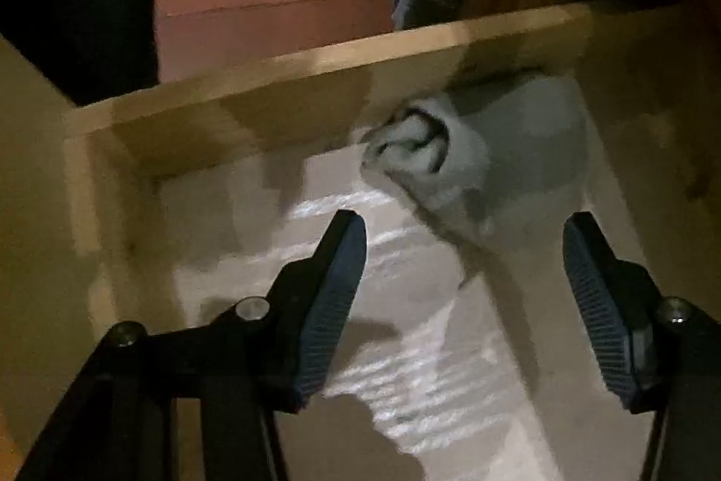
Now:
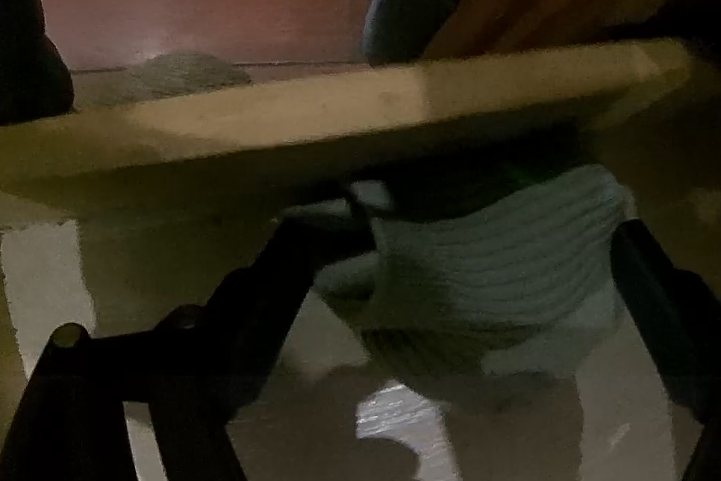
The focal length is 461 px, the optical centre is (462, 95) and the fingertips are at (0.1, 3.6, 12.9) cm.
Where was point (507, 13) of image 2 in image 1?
[490, 1]
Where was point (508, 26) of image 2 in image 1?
[497, 13]
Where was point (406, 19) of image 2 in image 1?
[426, 20]
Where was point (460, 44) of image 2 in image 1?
[473, 15]
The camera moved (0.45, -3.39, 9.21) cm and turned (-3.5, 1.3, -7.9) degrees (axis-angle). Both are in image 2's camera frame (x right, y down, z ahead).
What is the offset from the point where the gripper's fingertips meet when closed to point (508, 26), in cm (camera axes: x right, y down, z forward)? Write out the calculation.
In image 1: (497, 13)
Lens distortion: small
Corrected for the turn = (497, 13) rotated by (3.5, -1.3, 7.9) degrees = (500, -11)
Disparity in y = -11 - 26 = -37 px
Pixels from centre = -11 - 95 = -106 px
Depth = (focal length × move down - pixels from centre × move ahead) / disparity = (461 × (-3.39) - (-106) × 9.21) / (-37) = (-1562.79 - (-976.26)) / (-37) = -586.53 / (-37) = 15.9 cm
Right of the camera = (x - centre x) × depth / focal length = (508 - 462) × 15.9 / 461 = 1.6 cm
Down from the camera = (y - centre y) × depth / focal length = (26 - 95) × 15.9 / 461 = -2.4 cm
Offset = (right, down, depth) - fingertips = (1.6, -2.4, 15.9) - (0.1, 3.6, 12.9) = (1.5, -6.0, 3.0) cm
Between the fingers? no
